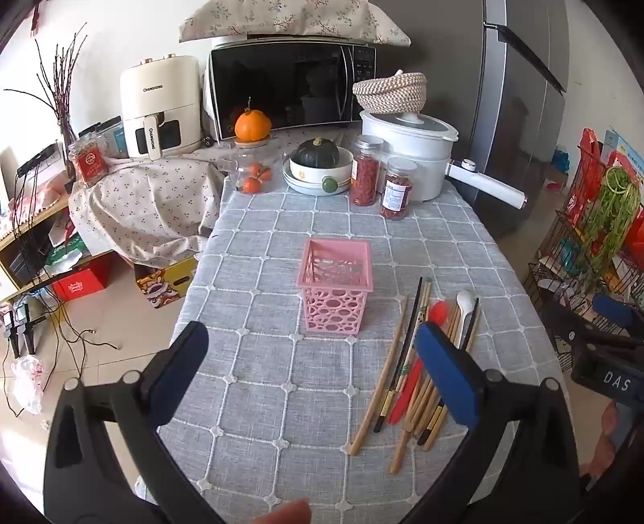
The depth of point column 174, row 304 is 701 millimetres.
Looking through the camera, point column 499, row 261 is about 388 millimetres away.
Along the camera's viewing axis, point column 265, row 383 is 256 millimetres out.
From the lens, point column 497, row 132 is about 450 millimetres away.
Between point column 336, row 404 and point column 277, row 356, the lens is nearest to point column 336, row 404.
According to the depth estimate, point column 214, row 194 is 606 millimetres from the camera.
